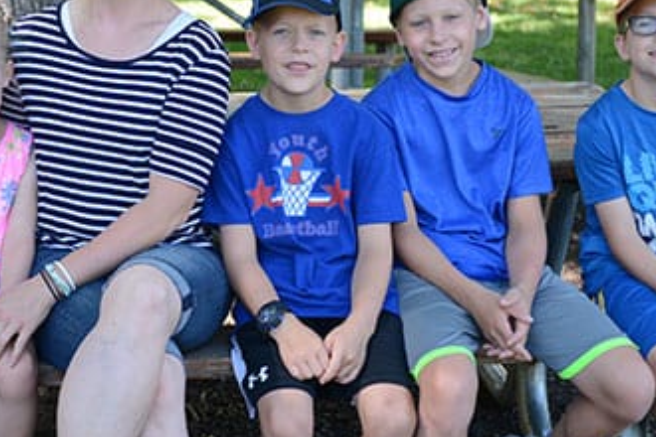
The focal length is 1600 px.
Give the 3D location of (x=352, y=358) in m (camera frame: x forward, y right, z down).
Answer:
(3.39, 0.05, 0.30)

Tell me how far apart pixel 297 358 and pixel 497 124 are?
782 millimetres

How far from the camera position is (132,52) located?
11.7 ft

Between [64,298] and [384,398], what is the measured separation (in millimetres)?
717

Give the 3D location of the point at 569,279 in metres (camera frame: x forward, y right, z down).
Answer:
(5.83, 0.87, 0.22)

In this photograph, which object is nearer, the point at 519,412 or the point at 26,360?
the point at 26,360

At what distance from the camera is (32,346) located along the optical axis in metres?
3.44

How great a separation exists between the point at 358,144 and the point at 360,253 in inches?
9.7

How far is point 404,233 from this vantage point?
144 inches

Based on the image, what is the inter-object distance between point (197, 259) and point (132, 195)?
21cm

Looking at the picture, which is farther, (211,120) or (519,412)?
(519,412)

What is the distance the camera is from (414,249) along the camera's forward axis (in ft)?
12.0

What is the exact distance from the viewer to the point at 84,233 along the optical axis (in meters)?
3.58

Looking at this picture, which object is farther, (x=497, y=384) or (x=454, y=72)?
(x=497, y=384)

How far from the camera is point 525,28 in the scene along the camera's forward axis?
10.3 m

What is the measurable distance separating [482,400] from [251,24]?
5.07 feet

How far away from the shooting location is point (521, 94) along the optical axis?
3832 mm

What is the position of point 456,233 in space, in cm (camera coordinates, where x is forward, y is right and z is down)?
(374, 30, 3)

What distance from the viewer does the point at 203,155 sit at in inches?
139

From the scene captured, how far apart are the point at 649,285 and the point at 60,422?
144cm

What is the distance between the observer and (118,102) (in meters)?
3.55
